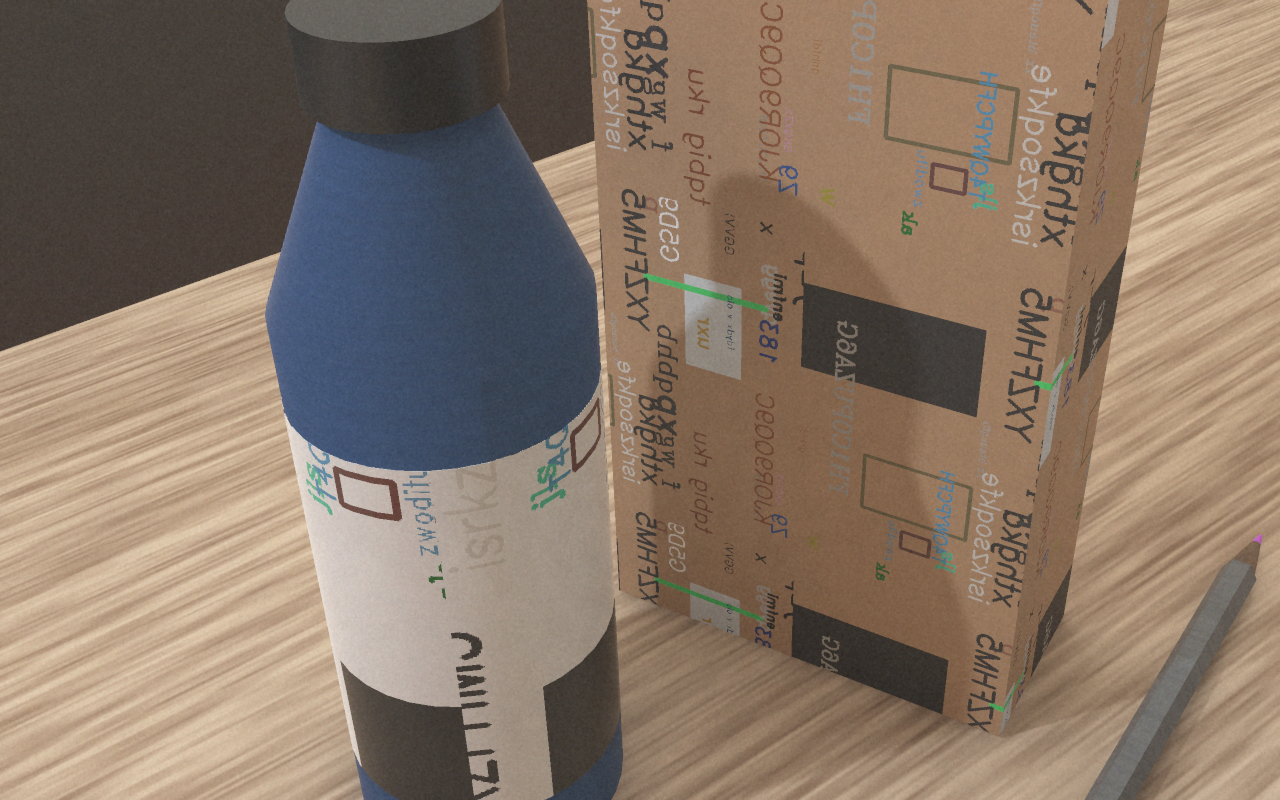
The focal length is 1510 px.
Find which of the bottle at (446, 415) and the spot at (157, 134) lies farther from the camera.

The spot at (157, 134)

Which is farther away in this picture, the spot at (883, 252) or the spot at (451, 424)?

The spot at (883, 252)

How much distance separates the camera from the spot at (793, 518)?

297 mm

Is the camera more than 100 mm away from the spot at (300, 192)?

Yes

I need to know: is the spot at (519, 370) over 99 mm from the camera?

Yes

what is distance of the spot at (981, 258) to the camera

245 mm

